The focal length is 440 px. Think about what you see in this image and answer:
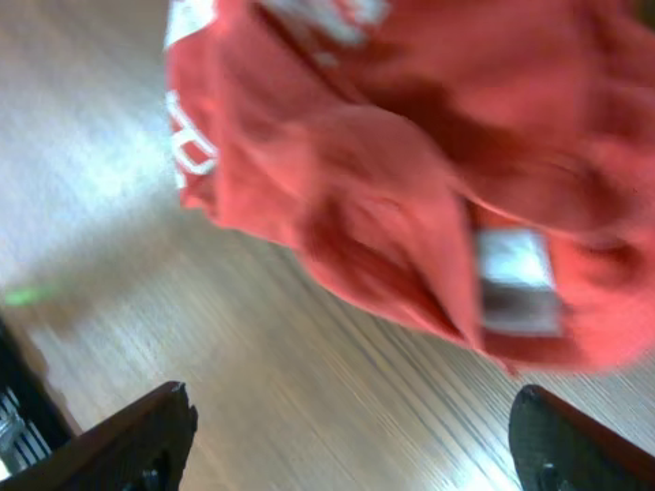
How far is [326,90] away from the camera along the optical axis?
0.139 meters

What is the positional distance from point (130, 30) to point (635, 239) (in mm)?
333

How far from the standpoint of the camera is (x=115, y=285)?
0.368 metres

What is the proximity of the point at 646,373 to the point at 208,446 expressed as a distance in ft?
0.966

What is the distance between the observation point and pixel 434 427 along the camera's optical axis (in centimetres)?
24.4

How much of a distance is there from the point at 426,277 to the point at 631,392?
0.120 meters

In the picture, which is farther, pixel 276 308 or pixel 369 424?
pixel 276 308

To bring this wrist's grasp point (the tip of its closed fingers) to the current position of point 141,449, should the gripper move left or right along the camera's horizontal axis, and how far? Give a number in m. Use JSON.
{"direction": "left", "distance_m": 0.036}

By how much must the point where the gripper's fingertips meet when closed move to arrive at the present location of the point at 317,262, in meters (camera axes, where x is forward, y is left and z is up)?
(0.064, 0.008, 0.029)

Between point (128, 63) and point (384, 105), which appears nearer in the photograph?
point (384, 105)

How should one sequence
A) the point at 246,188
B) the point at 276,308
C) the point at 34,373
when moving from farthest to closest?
the point at 34,373 → the point at 276,308 → the point at 246,188

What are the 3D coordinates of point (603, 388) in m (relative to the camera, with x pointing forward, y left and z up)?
(0.199, -0.129, -0.067)

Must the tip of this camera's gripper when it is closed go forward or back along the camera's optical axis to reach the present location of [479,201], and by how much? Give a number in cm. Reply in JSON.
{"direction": "forward", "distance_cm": 3.5}

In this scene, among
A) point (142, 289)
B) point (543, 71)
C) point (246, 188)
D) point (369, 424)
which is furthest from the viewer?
point (142, 289)

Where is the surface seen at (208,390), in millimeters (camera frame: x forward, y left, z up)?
(332, 88, -107)

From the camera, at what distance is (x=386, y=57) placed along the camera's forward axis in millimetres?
136

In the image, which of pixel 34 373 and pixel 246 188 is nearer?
pixel 246 188

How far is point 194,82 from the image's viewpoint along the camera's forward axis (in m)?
0.191

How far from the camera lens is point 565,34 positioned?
0.408 ft

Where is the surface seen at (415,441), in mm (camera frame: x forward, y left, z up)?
(252, -51, -113)

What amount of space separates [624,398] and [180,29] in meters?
0.258

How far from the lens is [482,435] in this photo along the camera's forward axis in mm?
231

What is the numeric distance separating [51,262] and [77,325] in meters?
0.061

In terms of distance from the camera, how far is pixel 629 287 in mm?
132

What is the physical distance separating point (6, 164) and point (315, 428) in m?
0.370

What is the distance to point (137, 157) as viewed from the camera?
1.087 ft

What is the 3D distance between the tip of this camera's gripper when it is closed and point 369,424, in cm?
18.8
